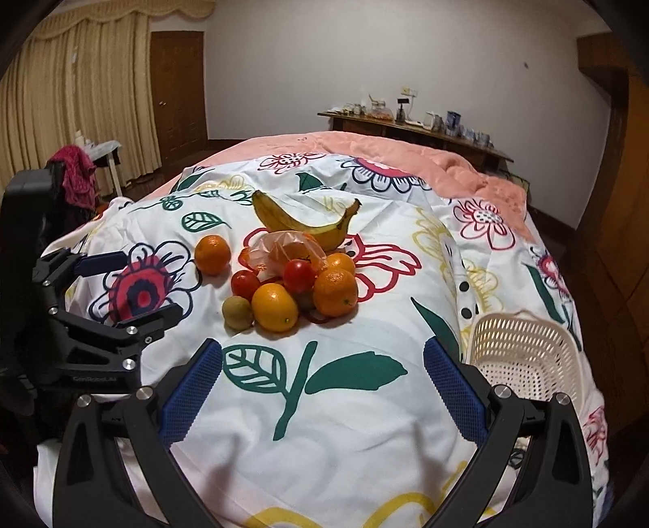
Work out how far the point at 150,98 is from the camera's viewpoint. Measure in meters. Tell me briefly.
Around 2.03 m.
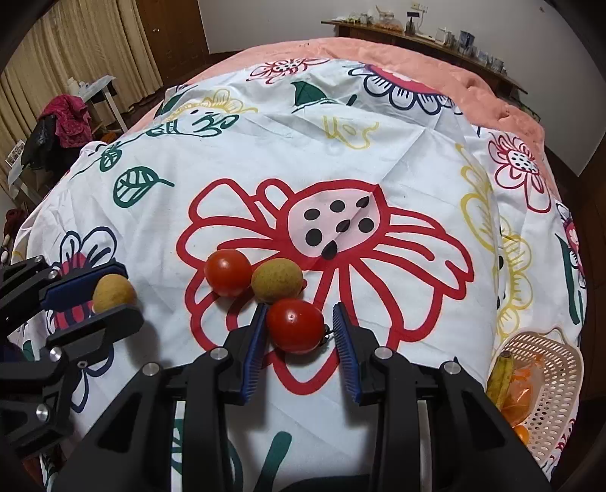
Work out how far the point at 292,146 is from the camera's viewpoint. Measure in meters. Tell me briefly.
Around 0.21 m.
